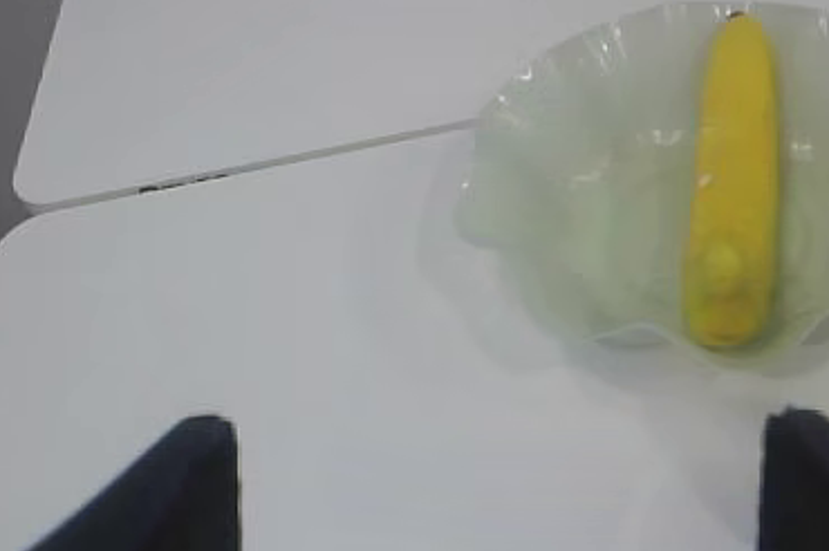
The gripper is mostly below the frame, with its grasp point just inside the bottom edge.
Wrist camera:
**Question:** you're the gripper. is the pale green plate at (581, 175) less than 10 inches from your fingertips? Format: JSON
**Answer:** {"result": false}

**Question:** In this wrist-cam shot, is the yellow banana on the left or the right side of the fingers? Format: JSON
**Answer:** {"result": "right"}

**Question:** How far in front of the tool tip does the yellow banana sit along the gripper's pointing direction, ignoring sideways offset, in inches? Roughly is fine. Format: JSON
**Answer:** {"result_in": 10}

